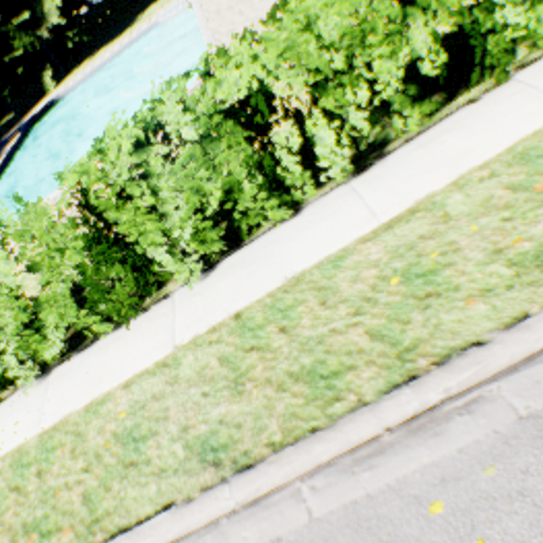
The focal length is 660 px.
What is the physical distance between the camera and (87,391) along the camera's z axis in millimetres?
6648

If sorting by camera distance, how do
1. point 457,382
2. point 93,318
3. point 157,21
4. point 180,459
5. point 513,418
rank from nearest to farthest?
point 513,418 → point 457,382 → point 180,459 → point 93,318 → point 157,21

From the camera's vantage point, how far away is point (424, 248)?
5369mm

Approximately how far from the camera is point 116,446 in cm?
558

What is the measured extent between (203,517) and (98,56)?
35.1 m

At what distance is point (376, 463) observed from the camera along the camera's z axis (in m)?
4.17

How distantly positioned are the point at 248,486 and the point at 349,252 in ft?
7.66

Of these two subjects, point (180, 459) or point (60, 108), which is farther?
point (60, 108)

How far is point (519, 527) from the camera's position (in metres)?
3.42

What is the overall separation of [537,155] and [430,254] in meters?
1.18

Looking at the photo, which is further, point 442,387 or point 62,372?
point 62,372

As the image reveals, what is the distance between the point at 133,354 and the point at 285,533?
3.12 meters

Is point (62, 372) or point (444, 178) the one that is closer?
point (444, 178)

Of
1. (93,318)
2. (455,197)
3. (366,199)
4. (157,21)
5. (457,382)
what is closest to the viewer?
(457,382)

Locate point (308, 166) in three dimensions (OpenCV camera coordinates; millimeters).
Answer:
(371, -1203, 7695)

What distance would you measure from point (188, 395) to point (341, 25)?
11.8 ft

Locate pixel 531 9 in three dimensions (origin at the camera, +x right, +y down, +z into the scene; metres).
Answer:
(2.32, -2.40, 6.45)

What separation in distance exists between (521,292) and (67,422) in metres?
4.31

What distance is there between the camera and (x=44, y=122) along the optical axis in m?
32.3

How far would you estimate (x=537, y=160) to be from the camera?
215 inches

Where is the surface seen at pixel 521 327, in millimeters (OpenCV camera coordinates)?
(1463, 337, 4236)

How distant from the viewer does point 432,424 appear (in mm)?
4180

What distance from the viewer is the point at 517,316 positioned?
4.32 m
